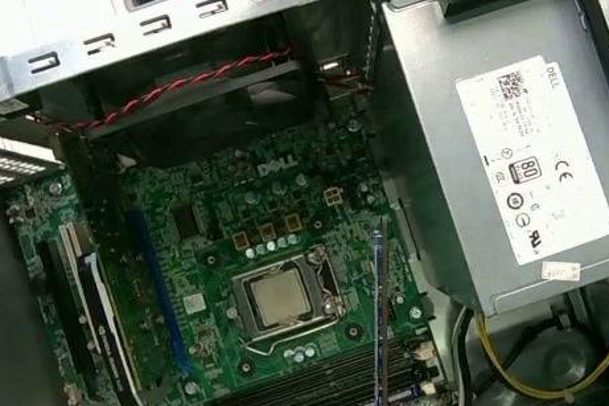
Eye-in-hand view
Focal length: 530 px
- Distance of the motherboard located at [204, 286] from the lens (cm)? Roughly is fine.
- approx. 35 cm
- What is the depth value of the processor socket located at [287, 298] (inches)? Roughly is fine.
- approx. 14 in
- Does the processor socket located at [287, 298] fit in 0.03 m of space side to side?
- no
